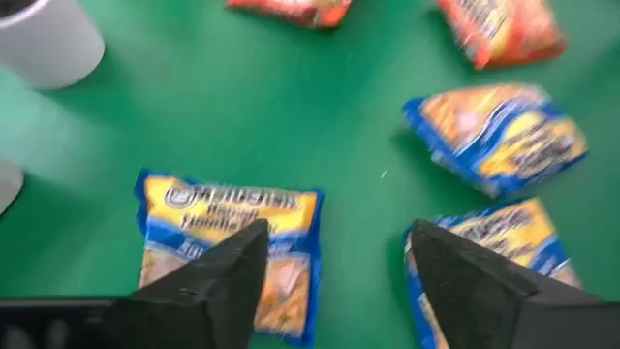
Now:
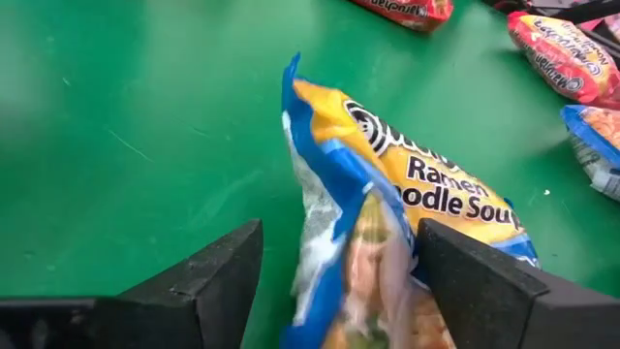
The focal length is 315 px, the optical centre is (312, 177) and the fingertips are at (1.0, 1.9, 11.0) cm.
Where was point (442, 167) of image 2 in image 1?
[229, 202]
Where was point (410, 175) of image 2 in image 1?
[208, 213]
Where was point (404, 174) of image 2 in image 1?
[203, 214]
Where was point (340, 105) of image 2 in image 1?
[163, 192]
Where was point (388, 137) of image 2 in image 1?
[196, 197]
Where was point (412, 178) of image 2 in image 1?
[209, 214]
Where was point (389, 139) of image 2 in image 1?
[196, 198]
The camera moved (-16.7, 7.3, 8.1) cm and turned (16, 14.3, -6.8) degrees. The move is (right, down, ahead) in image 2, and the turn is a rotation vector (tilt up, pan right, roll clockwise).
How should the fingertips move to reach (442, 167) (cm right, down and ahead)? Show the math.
Same point in image 1: (229, 202)
Lens distortion: small
Without the rotation = (229, 202) rotated by (-16, -14.3, 6.8) degrees = (119, 286)
Shift in x = 119 − 442 = -323 px
Pixels from centre = 119 − 312 = -193 px
Depth = (focal length × move right − pixels from centre × move ahead) / shift = (315 × (-16.7) − (-193) × 8.1) / (-323) = (-5260.5 − (-1563.3)) / (-323) = -3697.2 / (-323) = 11.4 cm
Right of the camera = (x − centre x) × depth / focal length = (442 − 312) × 11.4 / 315 = 4.7 cm
Down from the camera = (y − centre y) × depth / focal length = (167 − 177) × 11.4 / 315 = -0.4 cm
Offset = (right, down, depth) − fingertips = (4.7, -0.4, 11.4) − (1.0, 1.9, 11.0) = (3.7, -2.3, 0.4) cm
If I closed now, would that point be between the fingertips? no
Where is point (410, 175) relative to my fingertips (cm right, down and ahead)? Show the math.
Same point in image 1: (208, 213)
Lens distortion: small
Without the rotation = (208, 213) rotated by (-16, -14.3, 6.8) degrees = (88, 298)
Shift in x = 88 − 410 = -322 px
Pixels from centre = 88 − 312 = -224 px
Depth = (focal length × move right − pixels from centre × move ahead) / shift = (315 × (-16.7) − (-224) × 8.1) / (-322) = (-5260.5 − (-1814.4)) / (-322) = -3446.1 / (-322) = 10.7 cm
Right of the camera = (x − centre x) × depth / focal length = (410 − 312) × 10.7 / 315 = 3.3 cm
Down from the camera = (y − centre y) × depth / focal length = (175 − 177) × 10.7 / 315 = -0.1 cm
Offset = (right, down, depth) − fingertips = (3.3, -0.1, 10.7) − (1.0, 1.9, 11.0) = (2.3, -2.0, -0.3) cm
If I closed now, would that point be between the fingertips? no
